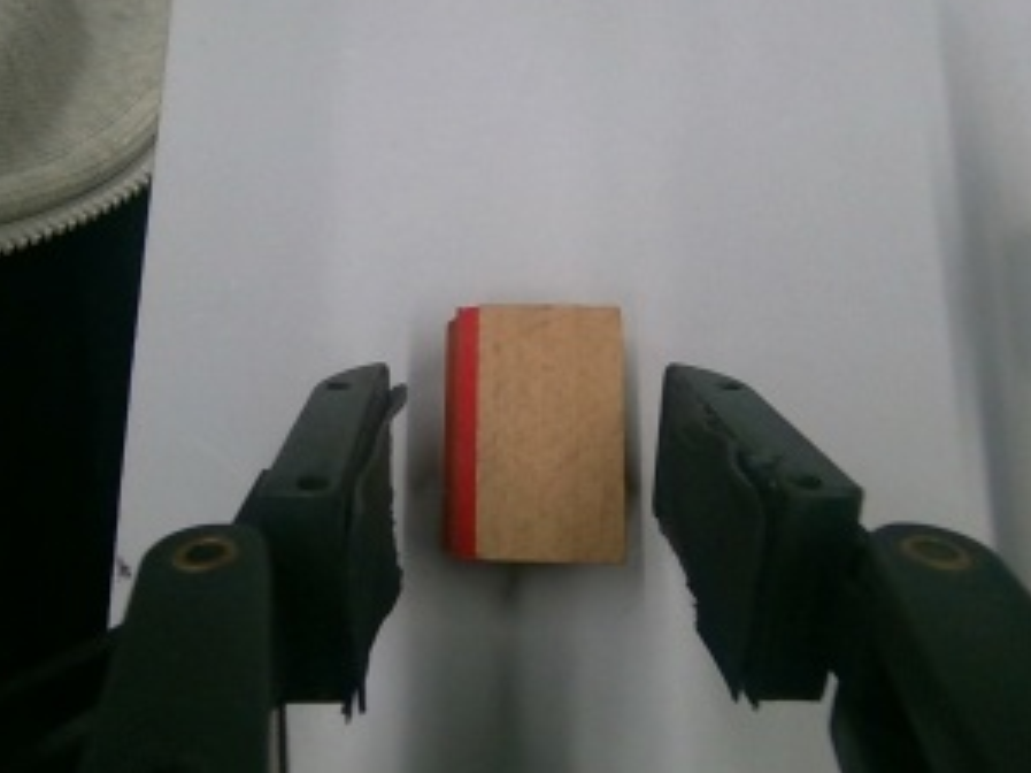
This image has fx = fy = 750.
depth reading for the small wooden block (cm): 10.4
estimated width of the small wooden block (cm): 2.4
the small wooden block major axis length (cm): 3.4
